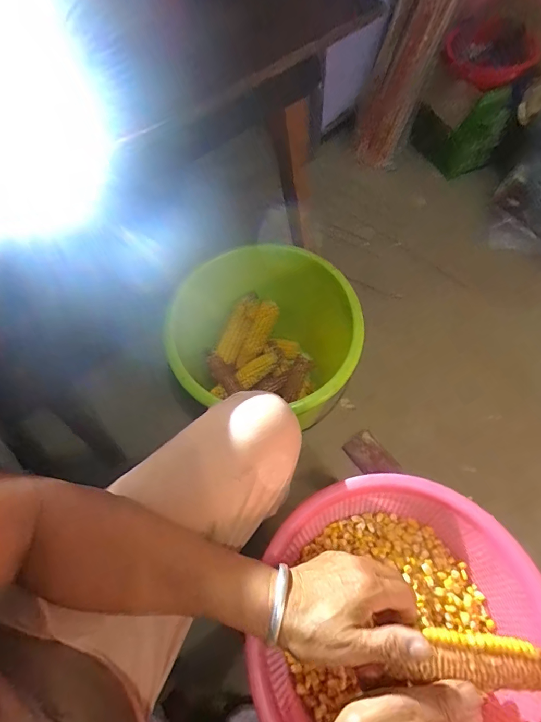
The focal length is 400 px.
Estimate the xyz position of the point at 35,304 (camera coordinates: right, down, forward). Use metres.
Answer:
(-0.432, -0.102, 0.735)

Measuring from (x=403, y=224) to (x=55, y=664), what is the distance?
1.361 meters

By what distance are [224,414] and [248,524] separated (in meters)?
0.114

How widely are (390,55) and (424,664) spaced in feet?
5.041

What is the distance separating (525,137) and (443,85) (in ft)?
0.979

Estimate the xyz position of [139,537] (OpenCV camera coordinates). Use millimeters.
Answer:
(-108, 146, 326)

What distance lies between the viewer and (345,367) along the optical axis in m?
0.652

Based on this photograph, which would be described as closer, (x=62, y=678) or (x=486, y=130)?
(x=62, y=678)

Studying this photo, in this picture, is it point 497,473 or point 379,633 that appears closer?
point 379,633

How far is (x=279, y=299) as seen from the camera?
0.880 metres

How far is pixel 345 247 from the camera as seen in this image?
3.701 feet

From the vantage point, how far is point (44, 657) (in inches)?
12.82

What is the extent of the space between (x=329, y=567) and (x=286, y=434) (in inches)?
5.18

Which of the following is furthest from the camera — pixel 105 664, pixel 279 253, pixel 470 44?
pixel 470 44

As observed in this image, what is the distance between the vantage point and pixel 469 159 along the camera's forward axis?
131.6 centimetres

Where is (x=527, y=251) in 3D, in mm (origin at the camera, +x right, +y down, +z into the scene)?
(757, -320, 1177)

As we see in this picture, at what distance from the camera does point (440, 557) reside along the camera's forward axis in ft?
1.476

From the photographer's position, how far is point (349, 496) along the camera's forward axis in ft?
1.419

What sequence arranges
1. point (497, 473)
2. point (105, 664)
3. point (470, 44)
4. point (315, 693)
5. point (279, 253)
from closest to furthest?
point (105, 664) < point (315, 693) < point (279, 253) < point (497, 473) < point (470, 44)

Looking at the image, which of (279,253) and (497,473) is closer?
(279,253)

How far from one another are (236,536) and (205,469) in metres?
0.082

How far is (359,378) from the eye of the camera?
96.8 cm

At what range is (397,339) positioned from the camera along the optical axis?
3.455 feet
